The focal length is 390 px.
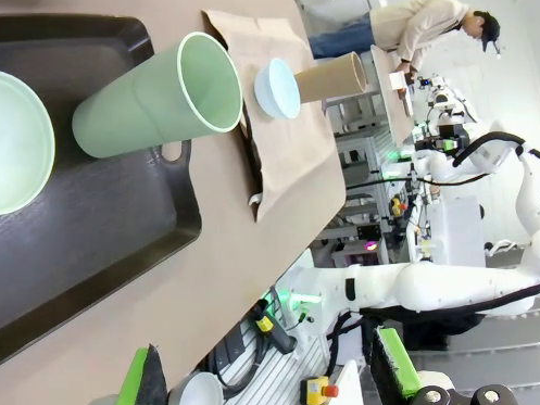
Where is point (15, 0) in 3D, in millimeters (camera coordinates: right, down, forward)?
(-256, -210, 307)

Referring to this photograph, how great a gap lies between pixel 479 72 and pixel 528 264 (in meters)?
3.994

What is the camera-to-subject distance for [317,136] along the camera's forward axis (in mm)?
937

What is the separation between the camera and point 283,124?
2.597 feet

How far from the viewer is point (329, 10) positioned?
3.603 metres

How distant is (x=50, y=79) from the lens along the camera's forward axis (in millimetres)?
342

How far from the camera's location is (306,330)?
104.8 centimetres

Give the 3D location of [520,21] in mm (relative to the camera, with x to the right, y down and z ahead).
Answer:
(2921, -2060, 3546)

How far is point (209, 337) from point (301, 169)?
0.411 m

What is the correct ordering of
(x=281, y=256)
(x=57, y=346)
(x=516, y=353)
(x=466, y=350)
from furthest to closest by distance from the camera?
(x=466, y=350) > (x=516, y=353) > (x=281, y=256) > (x=57, y=346)

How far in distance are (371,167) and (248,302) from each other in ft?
6.642

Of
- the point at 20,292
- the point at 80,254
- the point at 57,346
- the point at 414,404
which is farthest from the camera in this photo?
the point at 80,254

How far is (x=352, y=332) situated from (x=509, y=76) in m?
3.454

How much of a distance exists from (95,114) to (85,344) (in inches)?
8.97

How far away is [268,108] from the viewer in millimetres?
688

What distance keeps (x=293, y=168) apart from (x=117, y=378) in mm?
528

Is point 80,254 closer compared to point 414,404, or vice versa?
point 414,404

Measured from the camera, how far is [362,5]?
345.9 centimetres

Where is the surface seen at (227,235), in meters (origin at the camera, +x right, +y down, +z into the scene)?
(-0.063, 0.049, 0.590)

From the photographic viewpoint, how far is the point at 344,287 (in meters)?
0.980

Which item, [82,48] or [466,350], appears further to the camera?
[466,350]

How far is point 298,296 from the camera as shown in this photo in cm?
101.0
